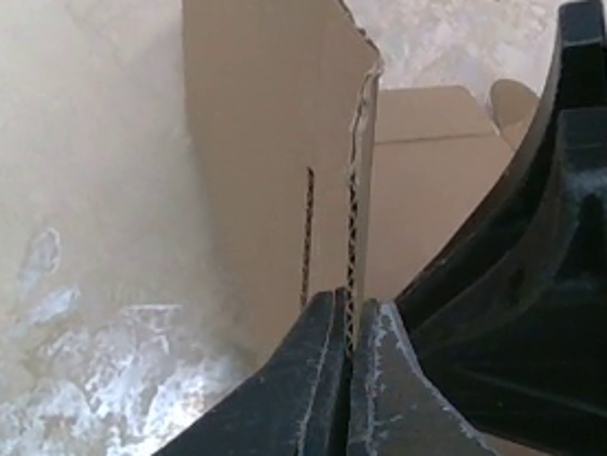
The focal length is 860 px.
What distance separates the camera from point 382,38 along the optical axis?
0.434 m

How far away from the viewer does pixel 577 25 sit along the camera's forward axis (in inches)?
7.18

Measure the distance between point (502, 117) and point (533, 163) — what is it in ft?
0.717

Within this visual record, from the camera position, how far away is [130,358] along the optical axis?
352 mm

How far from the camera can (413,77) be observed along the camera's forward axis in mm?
426

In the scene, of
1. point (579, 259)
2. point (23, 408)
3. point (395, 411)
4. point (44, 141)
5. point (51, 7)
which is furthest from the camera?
point (51, 7)

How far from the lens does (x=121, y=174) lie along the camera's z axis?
38.3cm

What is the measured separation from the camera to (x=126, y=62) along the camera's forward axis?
40.7cm

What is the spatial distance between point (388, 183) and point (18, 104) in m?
0.168

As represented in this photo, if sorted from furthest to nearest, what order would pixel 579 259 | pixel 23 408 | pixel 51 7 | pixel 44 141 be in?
pixel 51 7 > pixel 44 141 > pixel 23 408 > pixel 579 259

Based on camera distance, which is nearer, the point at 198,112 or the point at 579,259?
the point at 579,259

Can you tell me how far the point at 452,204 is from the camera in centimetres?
39.1

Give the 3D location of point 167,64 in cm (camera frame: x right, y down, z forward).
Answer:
(-6.3, -7.8, 41.0)

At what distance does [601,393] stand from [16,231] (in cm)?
25.3

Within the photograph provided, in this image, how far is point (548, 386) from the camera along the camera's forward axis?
0.212 metres

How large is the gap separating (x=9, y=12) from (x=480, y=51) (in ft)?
0.761

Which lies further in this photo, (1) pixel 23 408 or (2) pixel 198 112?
(2) pixel 198 112

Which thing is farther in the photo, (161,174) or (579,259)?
(161,174)

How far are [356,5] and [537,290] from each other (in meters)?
0.287

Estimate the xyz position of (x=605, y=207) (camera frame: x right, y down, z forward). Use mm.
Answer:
(57, -4, 155)

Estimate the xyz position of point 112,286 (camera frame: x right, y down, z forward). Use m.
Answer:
(-0.077, 0.023, 0.363)

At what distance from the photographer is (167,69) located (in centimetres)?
40.8

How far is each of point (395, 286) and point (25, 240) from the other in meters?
0.155
